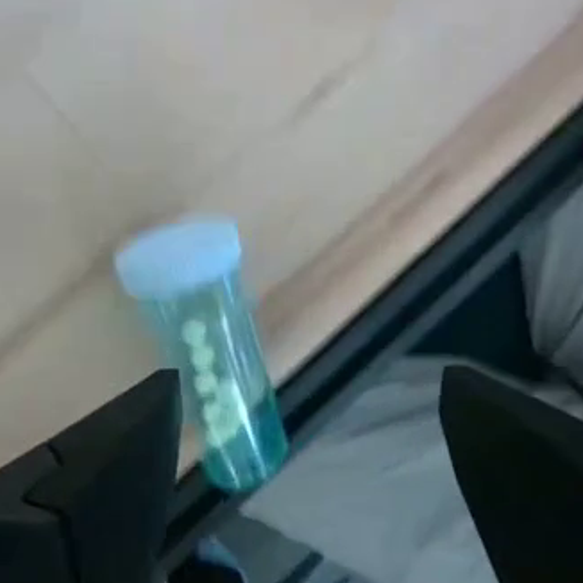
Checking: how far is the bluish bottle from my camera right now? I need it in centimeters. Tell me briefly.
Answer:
Looks like 13.8 cm.
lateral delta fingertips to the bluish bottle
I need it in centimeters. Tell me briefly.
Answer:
Just about 2.1 cm left.
